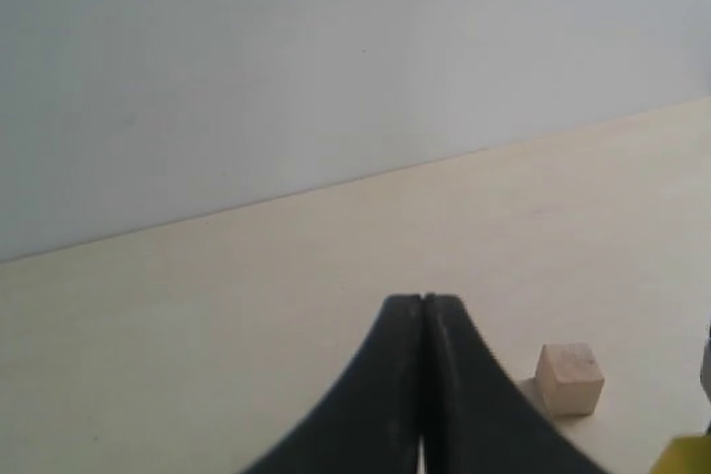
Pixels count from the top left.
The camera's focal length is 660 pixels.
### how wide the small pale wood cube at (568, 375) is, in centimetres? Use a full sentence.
The small pale wood cube at (568, 375) is approximately 5.6 centimetres in width.

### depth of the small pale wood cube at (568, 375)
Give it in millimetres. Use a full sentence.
The range from the camera to the small pale wood cube at (568, 375) is 502 millimetres.

